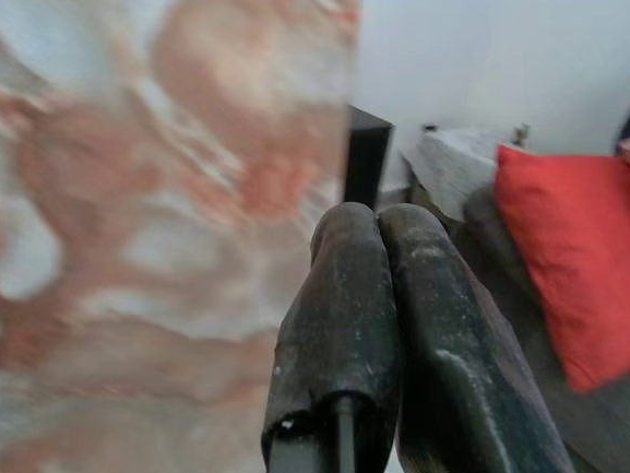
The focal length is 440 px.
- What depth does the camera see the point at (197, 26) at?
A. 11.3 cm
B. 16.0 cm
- B
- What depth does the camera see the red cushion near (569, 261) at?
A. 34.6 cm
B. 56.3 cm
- B
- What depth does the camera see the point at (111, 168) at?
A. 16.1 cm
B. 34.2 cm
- A
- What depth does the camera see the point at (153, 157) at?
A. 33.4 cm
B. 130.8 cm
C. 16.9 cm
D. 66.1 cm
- C
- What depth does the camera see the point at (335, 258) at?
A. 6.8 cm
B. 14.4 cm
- A
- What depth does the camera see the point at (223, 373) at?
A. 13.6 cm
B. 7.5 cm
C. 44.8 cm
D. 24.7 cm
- D
